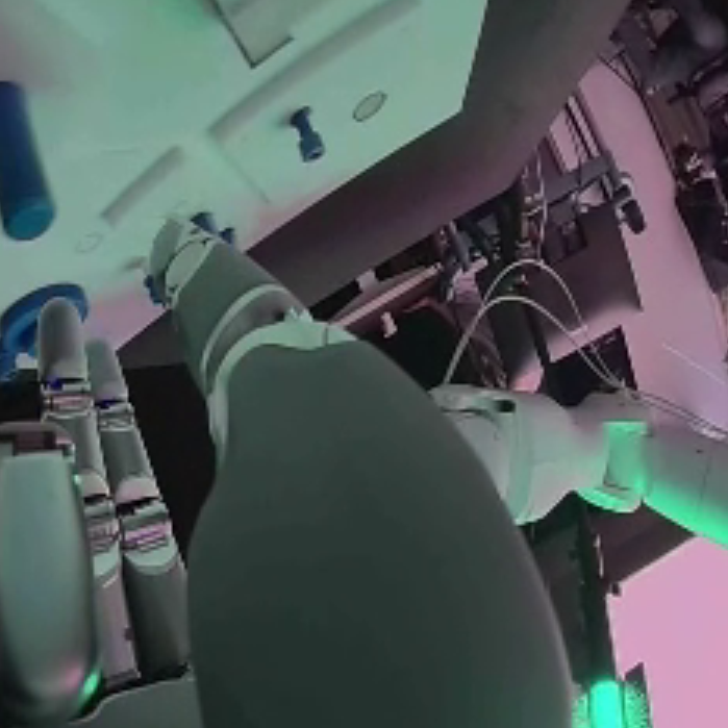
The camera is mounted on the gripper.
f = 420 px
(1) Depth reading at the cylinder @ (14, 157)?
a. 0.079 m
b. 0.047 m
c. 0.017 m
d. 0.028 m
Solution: a. 0.079 m
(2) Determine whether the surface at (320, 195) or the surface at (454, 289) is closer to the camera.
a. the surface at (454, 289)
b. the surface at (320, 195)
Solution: b. the surface at (320, 195)
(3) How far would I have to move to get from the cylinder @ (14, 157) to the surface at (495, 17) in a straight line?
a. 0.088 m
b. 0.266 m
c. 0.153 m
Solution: b. 0.266 m
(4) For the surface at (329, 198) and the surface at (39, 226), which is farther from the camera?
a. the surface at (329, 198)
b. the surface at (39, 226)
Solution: a. the surface at (329, 198)
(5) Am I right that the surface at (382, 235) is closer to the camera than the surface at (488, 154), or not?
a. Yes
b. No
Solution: b. No
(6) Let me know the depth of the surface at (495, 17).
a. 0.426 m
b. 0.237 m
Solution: b. 0.237 m
